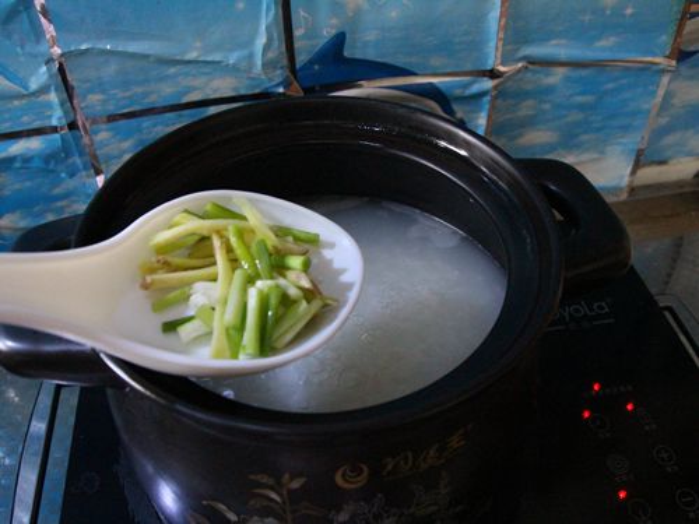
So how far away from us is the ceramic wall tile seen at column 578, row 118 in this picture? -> 0.735 m
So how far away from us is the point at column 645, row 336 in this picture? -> 0.667 m
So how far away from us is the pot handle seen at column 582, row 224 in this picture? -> 0.561 m
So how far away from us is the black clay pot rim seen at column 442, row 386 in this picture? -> 0.469 m
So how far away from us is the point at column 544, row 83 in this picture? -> 0.704 m
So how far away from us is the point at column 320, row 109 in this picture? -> 0.600 m
